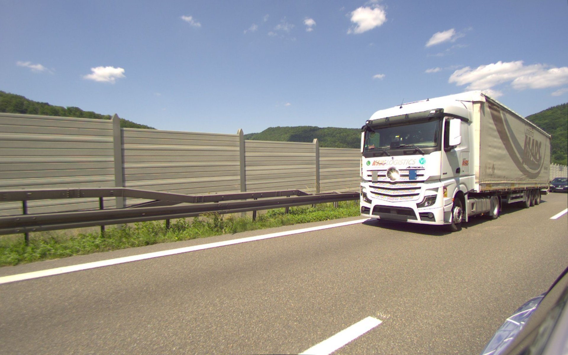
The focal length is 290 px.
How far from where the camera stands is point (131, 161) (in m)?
8.25

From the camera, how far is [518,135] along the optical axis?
11.9 meters

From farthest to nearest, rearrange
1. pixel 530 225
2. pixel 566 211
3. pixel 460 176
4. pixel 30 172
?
1. pixel 566 211
2. pixel 530 225
3. pixel 460 176
4. pixel 30 172

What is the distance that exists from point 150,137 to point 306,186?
6387mm

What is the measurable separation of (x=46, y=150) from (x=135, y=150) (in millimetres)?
1999

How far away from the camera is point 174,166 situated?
9003mm

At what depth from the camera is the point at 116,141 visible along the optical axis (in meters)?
7.97

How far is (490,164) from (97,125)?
1191cm

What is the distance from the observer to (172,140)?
8971 mm

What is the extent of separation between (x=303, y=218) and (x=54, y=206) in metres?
6.62

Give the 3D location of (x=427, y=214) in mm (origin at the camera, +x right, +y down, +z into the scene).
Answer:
(4374, 1149, 8722)

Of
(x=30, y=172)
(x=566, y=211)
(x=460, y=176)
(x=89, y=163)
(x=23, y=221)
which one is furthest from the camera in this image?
(x=566, y=211)

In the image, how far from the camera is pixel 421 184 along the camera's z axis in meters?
7.71

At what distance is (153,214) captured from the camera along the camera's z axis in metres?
6.76

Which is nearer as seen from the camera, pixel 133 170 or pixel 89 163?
pixel 89 163

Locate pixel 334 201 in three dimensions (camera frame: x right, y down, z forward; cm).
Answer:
(223, 109, 1204)

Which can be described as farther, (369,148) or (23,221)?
(369,148)

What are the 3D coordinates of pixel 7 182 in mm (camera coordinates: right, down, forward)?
(-6136, 182, 6607)

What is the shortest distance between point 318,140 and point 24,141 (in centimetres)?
992

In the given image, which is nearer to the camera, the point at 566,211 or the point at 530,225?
the point at 530,225

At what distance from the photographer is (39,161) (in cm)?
696

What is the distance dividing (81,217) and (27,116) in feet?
9.77

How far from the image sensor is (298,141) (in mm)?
12422
